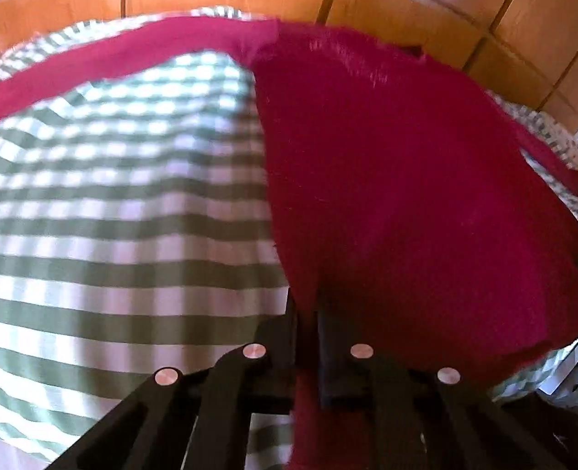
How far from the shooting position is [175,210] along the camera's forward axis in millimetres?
161

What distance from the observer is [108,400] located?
100 mm

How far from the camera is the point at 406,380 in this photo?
0.064 meters

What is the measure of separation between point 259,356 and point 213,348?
0.215ft

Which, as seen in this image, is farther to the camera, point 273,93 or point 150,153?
point 273,93

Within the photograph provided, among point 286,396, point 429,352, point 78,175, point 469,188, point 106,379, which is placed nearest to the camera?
point 286,396

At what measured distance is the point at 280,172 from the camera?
6.79 inches

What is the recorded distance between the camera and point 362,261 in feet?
0.487

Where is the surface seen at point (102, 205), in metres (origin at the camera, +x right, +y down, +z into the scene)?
(-0.120, -0.018, 0.150)

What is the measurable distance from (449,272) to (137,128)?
9.91 inches

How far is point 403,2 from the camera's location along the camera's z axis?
1.265 feet

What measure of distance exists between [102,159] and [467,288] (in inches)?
10.54

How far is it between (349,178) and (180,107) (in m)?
0.157

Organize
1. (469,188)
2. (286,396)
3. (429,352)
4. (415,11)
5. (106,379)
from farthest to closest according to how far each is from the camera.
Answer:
(415,11) → (469,188) → (429,352) → (106,379) → (286,396)

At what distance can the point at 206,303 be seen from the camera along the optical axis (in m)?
0.140

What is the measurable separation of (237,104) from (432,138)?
0.610 ft

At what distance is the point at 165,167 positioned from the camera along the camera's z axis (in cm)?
17.7

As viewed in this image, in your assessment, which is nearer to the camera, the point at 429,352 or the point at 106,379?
the point at 106,379

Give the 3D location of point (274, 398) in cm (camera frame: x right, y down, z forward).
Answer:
(-0.4, 4.3, 6.5)

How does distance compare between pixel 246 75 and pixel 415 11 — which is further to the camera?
pixel 415 11

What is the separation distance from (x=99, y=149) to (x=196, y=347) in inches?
6.36

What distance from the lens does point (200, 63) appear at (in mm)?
258

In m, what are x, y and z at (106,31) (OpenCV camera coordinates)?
(-0.297, -0.318, 0.286)
